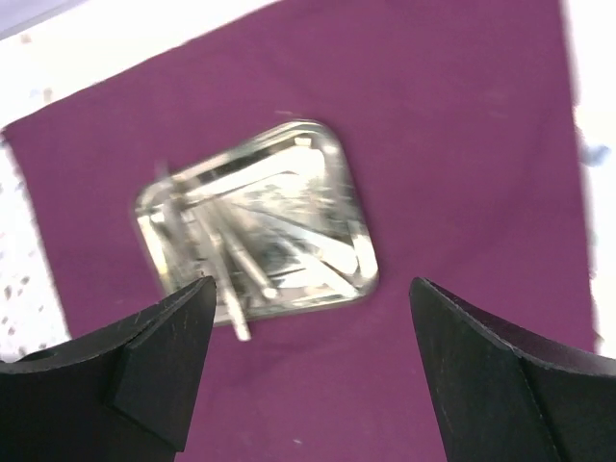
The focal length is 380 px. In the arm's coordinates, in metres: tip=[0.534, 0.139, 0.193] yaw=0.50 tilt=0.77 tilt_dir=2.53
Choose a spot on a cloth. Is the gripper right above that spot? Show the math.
Cloth: pixel (444, 98)
Where the gripper would land: (401, 218)
Offset right in the image: about 0.028 m
Offset up in the image: about 0.091 m
Image right, in the arm's axes = (cos(yaw), sin(yaw)) = (cos(0.50), sin(0.50)) = (0.878, 0.479)
Image up, in the arm's axes = (-sin(yaw), cos(yaw)) = (-0.479, 0.878)
Move = offset right * image right + offset up * image up = 0.028 * (0.878, 0.479) + 0.091 * (-0.479, 0.878) = (-0.019, 0.093) m
Target = tip + move = (0.534, 0.139) + (-0.019, 0.093) = (0.515, 0.232) m
Length of the move = sqrt((-0.019)^2 + 0.093^2) = 0.095 m
Lined up (within 0.02 m)? 0.095 >= 0.02, so no
